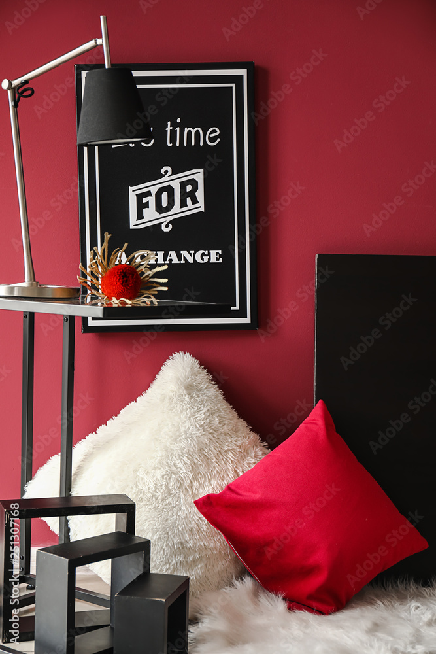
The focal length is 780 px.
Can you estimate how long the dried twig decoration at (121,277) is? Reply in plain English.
The actual length of the dried twig decoration at (121,277) is close to 0.18m.
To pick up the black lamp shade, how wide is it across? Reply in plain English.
The black lamp shade is approximately 0.14m in width.
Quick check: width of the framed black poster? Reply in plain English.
Edge to edge, the framed black poster spans 0.42m.
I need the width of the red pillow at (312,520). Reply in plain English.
Measured across, the red pillow at (312,520) comes to 0.37m.
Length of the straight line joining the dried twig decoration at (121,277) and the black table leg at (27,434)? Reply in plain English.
In the real scene, the dried twig decoration at (121,277) and the black table leg at (27,434) are separated by 0.45m, point to point.
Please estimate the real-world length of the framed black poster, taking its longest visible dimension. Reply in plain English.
Taking its longest dimension, the framed black poster measures about 0.63m.
